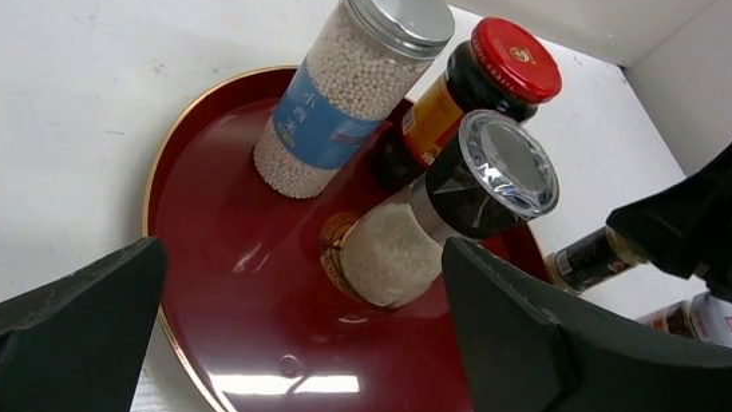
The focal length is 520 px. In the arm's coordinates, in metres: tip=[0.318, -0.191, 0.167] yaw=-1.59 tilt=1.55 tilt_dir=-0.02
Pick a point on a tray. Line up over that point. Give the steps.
Tray: pixel (234, 305)
Spot straight below the gripper: (168, 397)
Error right in the image ≈ 0.028 m
Error up in the image ≈ 0.054 m
Image right, in the arm's axes = (cos(yaw), sin(yaw)) = (cos(-1.59), sin(-1.59)) = (-0.019, -1.000)
Image up, in the arm's axes = (-sin(yaw), cos(yaw)) = (1.000, -0.019)
Move = error right * image right + error up * image up = 0.028 * (-0.019, -1.000) + 0.054 * (1.000, -0.019) = (0.053, -0.029) m
New position = tip + move = (0.318, -0.191) + (0.053, -0.029) = (0.371, -0.220) m
Distance to move = sqrt(0.053^2 + (-0.029)^2) = 0.060 m
Already lined up (within 0.02 m)? 0.060 >= 0.02, so no
